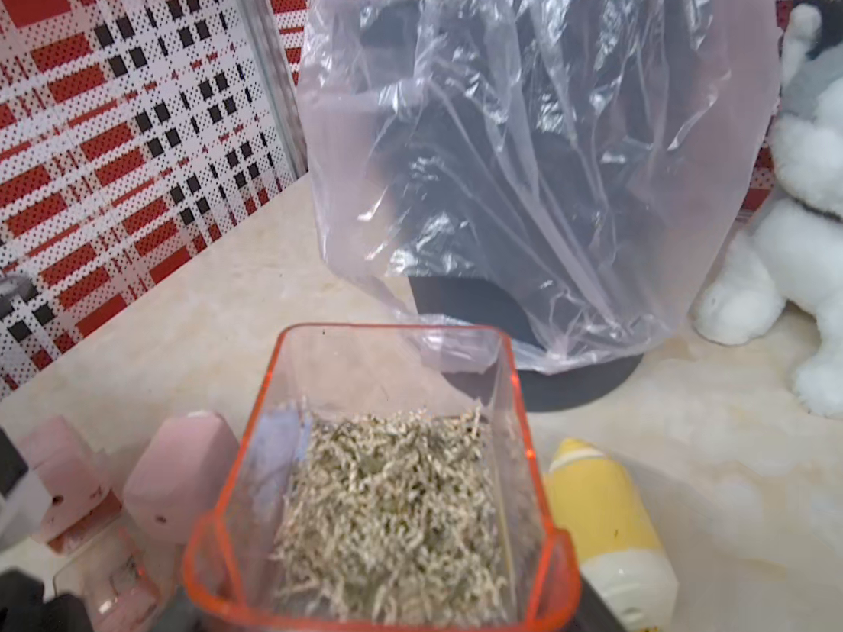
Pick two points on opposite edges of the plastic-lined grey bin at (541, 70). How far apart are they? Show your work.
Physical size ≈ 23.8 cm
Opposite edges: (316, 204), (769, 117)
Apparent size = √((769 − 316)² + (204 − 117)²) = 461 px
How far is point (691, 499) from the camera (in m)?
0.330
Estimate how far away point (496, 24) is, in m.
0.222
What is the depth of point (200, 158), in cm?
77.5
